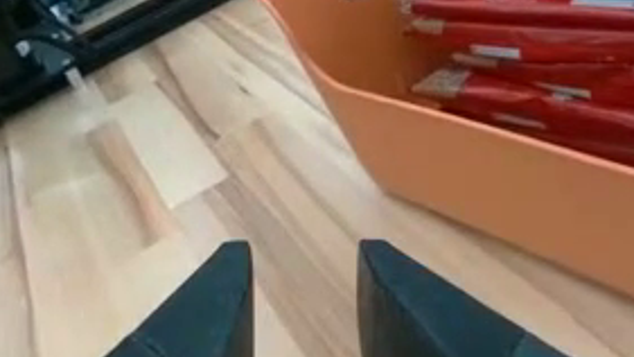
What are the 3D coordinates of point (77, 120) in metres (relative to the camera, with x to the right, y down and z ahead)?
(-0.198, -0.048, 0.587)

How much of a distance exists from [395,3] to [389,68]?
0.035 meters

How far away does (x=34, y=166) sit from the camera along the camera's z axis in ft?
1.786

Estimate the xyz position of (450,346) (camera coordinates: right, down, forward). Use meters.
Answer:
(0.013, 0.017, 0.075)

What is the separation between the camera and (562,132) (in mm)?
312

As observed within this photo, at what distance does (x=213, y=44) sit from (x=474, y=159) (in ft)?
1.277

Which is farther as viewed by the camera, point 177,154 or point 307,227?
point 177,154

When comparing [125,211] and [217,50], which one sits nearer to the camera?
[125,211]

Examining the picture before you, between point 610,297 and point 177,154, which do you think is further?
point 177,154

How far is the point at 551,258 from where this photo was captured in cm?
28.9

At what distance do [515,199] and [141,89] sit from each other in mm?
393

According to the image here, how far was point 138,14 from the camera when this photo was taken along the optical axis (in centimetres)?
71.8

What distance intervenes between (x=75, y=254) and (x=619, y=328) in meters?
0.292

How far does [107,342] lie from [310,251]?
106 millimetres

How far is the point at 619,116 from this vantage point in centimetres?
28.8

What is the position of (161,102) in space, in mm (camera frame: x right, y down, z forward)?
(-122, -59, 559)

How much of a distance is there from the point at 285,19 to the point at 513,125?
116 millimetres

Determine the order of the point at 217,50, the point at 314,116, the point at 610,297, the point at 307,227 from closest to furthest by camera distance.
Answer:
the point at 610,297 → the point at 307,227 → the point at 314,116 → the point at 217,50

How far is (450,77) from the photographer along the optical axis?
35.5 cm

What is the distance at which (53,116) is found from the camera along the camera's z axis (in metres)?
0.614

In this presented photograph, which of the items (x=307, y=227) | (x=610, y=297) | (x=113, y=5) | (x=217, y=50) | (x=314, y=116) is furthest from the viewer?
(x=113, y=5)

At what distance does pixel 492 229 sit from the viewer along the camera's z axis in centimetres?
30.8

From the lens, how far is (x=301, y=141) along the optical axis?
44.2cm
